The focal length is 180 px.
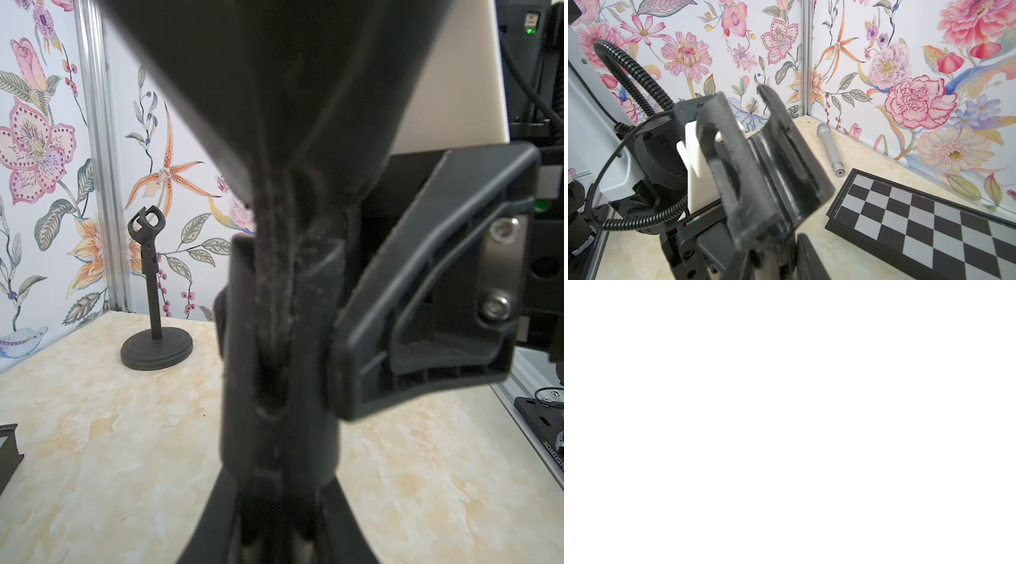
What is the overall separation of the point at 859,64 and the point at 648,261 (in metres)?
0.70

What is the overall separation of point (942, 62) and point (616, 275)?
2.453ft

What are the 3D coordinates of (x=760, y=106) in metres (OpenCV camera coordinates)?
(-0.137, -0.131, 0.771)

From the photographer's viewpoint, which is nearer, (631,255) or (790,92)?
(631,255)

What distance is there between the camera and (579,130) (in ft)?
0.54

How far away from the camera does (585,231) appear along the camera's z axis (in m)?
0.32

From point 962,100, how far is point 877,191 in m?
0.25

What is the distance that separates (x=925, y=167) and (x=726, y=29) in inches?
27.94

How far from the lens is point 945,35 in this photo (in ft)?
1.36

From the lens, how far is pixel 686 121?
10.4cm

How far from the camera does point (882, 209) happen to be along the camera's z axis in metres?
0.37

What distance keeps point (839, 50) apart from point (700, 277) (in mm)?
684

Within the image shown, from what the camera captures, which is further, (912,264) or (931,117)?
(931,117)

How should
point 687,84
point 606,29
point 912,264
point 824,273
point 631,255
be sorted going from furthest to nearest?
point 687,84 > point 606,29 > point 631,255 > point 912,264 > point 824,273

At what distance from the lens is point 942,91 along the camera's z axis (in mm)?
448

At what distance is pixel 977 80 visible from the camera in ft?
1.31

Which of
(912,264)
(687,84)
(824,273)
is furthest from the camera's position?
(687,84)

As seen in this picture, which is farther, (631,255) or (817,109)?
(817,109)

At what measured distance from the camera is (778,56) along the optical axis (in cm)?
73.3

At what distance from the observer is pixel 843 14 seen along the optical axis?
1.964 feet

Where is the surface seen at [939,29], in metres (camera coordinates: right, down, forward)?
(0.306, -0.214, 0.421)

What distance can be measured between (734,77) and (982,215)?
0.72 metres

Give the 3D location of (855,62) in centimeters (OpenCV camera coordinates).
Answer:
(19.5, -23.1, 61.2)
